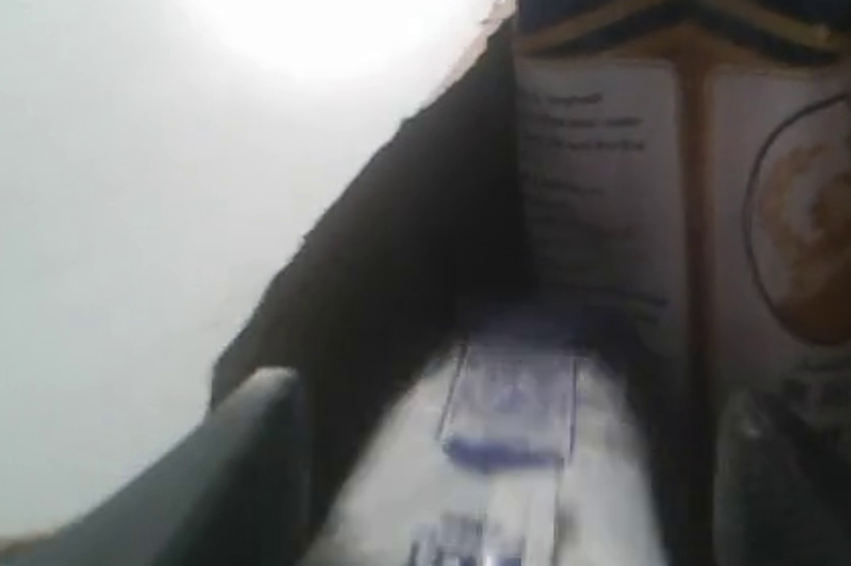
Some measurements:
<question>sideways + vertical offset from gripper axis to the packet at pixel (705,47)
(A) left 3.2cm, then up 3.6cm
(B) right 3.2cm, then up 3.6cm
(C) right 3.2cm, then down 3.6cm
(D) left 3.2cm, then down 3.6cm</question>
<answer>B</answer>
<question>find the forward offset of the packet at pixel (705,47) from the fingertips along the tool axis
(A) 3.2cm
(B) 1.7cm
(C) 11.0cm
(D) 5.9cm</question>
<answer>D</answer>
